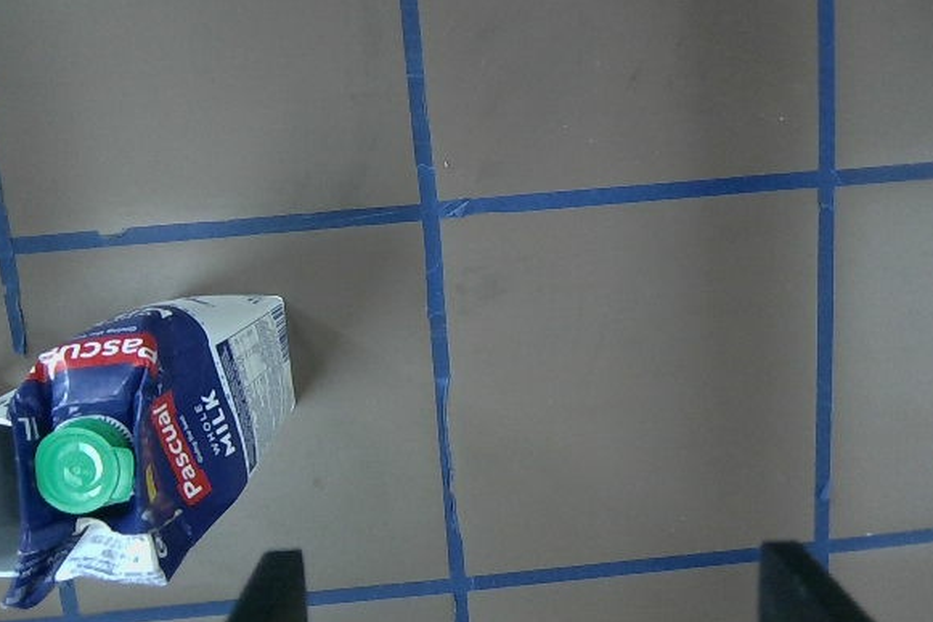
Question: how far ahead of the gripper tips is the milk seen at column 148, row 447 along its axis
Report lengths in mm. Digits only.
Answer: 109

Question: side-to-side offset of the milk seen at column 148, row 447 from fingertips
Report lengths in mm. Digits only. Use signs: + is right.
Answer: -130

